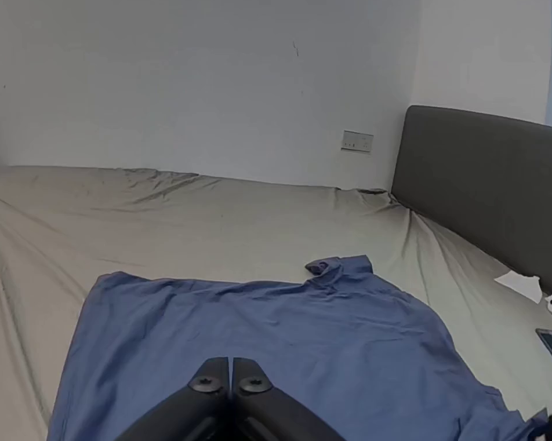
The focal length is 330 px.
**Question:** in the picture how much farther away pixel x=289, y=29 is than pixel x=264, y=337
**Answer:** Pixel x=289, y=29 sits 83.8cm further back.

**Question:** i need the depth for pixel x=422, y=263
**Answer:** Roughly 92.7cm from the viewpoint.

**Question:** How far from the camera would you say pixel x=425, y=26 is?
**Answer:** 146.8cm, roughly.

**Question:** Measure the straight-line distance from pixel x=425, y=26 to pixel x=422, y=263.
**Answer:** Looks like 132.4cm.

